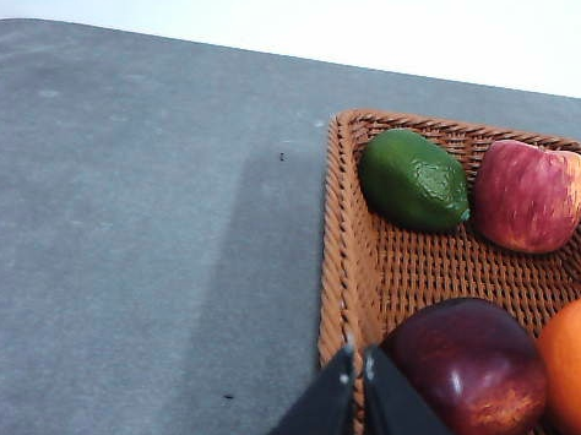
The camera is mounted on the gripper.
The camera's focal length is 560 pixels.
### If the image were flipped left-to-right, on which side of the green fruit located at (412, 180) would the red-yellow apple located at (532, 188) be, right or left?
left

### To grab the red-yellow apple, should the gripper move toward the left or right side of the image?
right

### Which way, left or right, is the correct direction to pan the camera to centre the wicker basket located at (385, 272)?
right

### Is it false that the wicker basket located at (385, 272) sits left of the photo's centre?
yes

